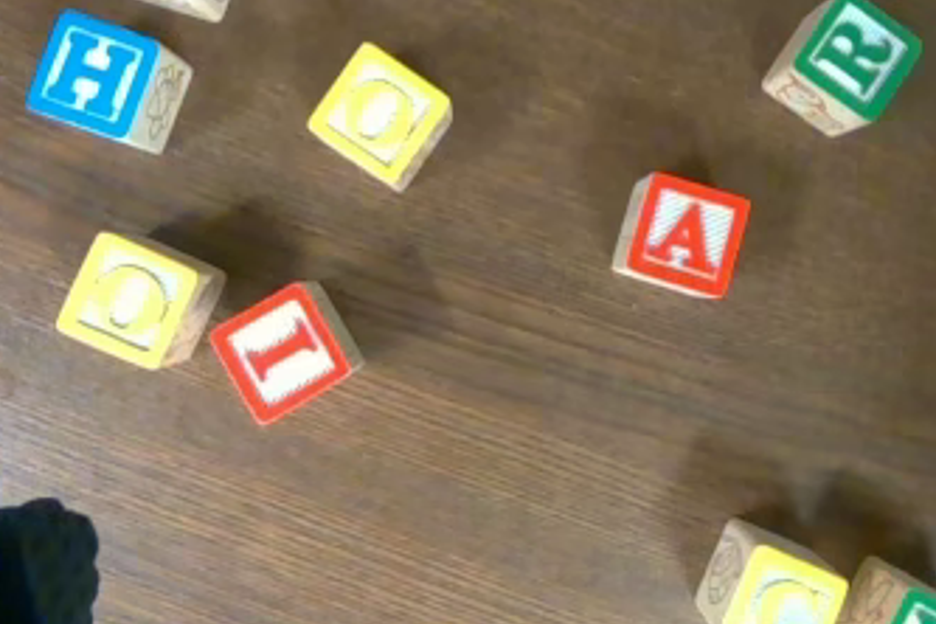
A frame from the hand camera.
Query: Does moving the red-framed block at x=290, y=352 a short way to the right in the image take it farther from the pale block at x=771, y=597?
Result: no
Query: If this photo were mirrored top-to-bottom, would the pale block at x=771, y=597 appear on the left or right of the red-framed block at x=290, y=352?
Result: right
